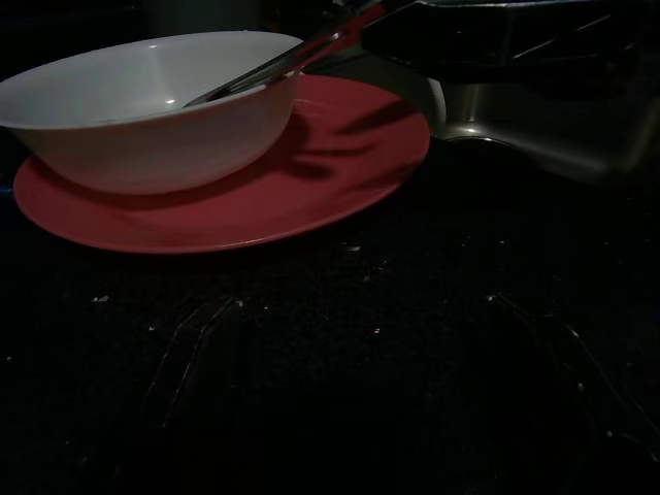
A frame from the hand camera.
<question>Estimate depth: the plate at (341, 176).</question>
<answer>roughly 0.215 meters</answer>
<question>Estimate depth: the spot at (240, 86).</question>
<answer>roughly 0.181 meters</answer>
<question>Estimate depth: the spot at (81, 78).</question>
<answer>roughly 0.245 meters</answer>
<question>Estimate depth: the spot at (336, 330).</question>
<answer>roughly 0.141 meters</answer>
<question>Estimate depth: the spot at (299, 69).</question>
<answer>roughly 0.178 meters</answer>
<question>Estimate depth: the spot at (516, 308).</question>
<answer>roughly 0.094 meters</answer>
